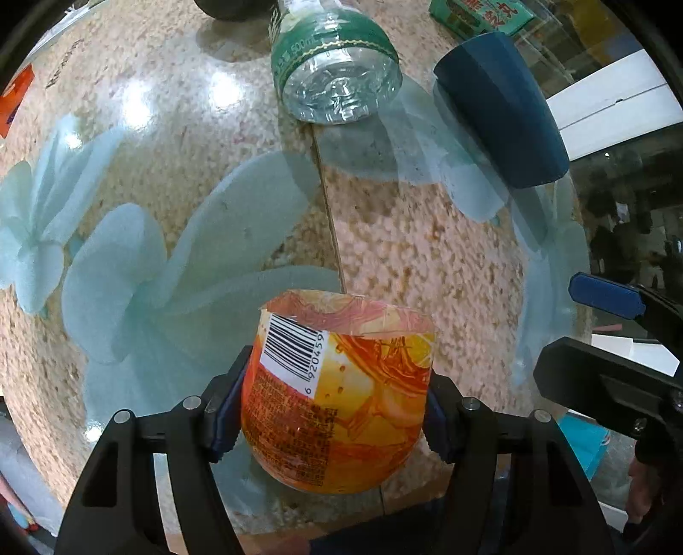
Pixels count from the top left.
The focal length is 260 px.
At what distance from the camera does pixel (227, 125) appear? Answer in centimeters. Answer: 12.0
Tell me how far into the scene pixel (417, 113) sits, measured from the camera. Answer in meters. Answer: 0.151
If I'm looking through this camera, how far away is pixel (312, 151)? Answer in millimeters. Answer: 131
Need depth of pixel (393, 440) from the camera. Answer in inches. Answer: 2.4
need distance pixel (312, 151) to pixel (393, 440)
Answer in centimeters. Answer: 13.9
